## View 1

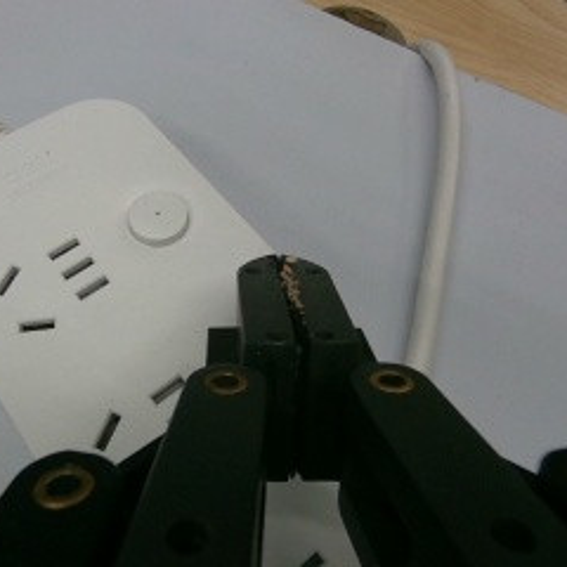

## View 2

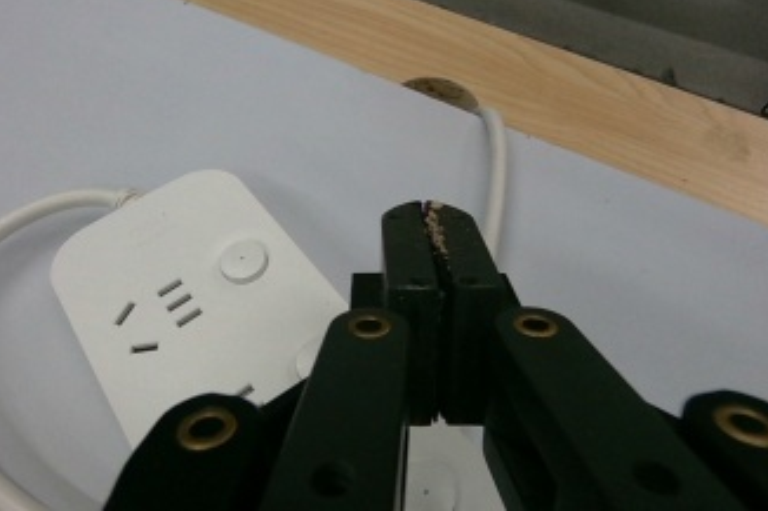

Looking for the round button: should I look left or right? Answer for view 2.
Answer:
Left.
